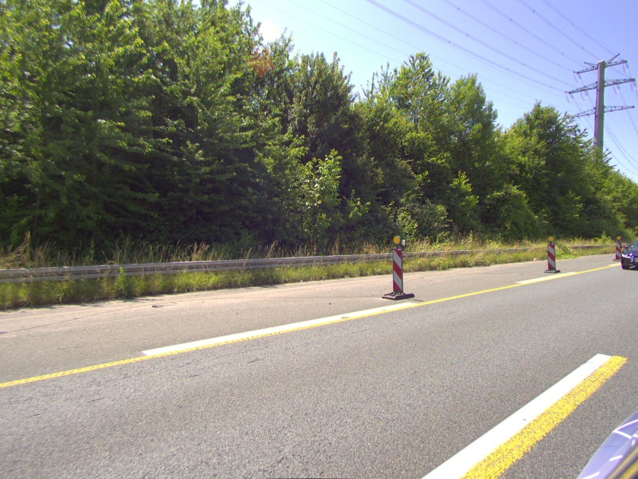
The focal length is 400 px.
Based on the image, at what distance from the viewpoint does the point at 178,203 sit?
15.8 metres

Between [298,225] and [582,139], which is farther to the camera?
[582,139]

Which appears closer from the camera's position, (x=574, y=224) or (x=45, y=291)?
(x=45, y=291)

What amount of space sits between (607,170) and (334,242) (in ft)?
193

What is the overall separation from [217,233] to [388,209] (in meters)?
10.3

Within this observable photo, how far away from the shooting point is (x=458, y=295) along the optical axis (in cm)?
994

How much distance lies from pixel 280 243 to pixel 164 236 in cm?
568

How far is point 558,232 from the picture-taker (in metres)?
38.6

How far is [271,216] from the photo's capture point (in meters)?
15.7

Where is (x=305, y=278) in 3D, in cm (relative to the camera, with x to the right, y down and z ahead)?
(-46, 128, 1347)

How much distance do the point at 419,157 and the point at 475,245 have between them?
876 centimetres

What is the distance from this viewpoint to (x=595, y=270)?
16875 mm

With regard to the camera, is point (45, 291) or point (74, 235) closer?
point (45, 291)

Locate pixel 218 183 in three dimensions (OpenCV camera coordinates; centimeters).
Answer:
(-446, -241, 1737)

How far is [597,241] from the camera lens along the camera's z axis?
36351 millimetres

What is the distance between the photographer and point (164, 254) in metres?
14.1

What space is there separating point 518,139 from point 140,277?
42.6 metres

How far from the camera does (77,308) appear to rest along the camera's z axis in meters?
8.21

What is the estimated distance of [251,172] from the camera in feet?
56.5

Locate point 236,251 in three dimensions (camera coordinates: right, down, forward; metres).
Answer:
(-3.10, 0.42, 14.77)

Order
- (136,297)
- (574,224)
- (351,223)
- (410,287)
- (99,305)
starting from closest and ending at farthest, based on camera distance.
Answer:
1. (99,305)
2. (136,297)
3. (410,287)
4. (351,223)
5. (574,224)

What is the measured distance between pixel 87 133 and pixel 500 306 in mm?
12252

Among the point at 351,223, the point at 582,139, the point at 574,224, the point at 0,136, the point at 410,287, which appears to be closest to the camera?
the point at 410,287
